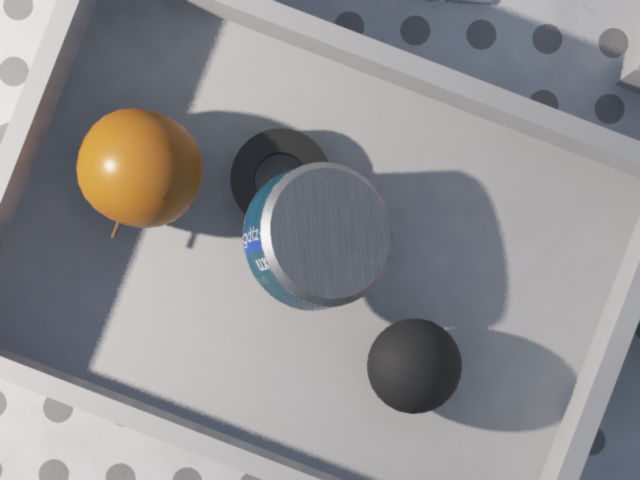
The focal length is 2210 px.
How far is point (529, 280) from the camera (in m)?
1.34
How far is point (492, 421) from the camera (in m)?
1.34
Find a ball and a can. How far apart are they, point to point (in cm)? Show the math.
Ball: at (414, 366), depth ~ 128.6 cm
Can: at (318, 236), depth ~ 128.0 cm
Difference across the image ~ 9.4 cm
Depth difference = 128.6 - 128.0 = 0.6 cm
Total distance = sqrt(difference across the image**2 + depth difference**2) = sqrt(9.4**2 + 0.6**2) = 9.4 cm
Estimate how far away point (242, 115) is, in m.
1.35
